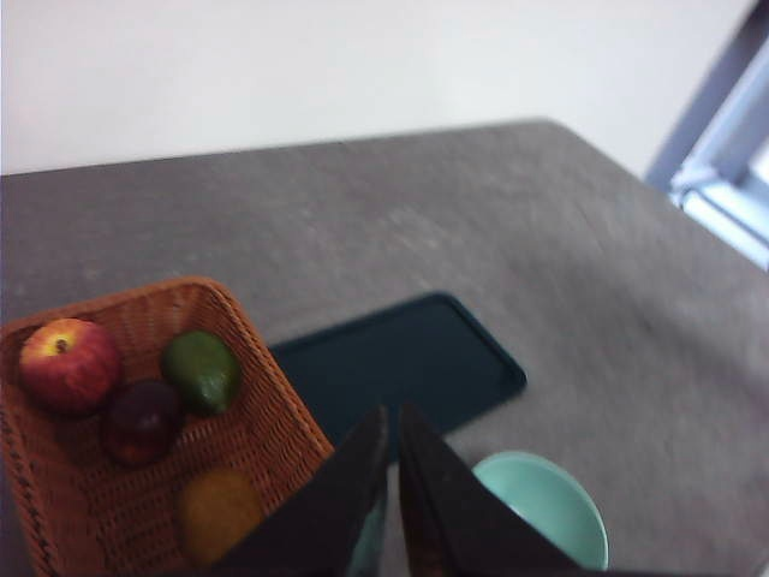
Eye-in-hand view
Q: If the red apple's image x-coordinate (increasing rightward) were mistakenly reported using the green fruit located at (x=202, y=372)'s, would the value be too large or too small?
Options: too small | too large
A: too large
Q: Turn this photo 90° to the right: does the red apple end up above or below the green fruit located at (x=202, y=372)?
Options: below | above
A: above
Q: If this photo were printed on thin paper, held up to a light and viewed from the back, on which side would the dark purple fruit located at (x=142, y=421) be: right or left?
Options: right | left
A: right
Q: To spot the dark purple fruit located at (x=142, y=421) near the end of an edge-to-edge sweep of the photo, should the sweep begin at the right or left edge?
Options: left | right
A: right
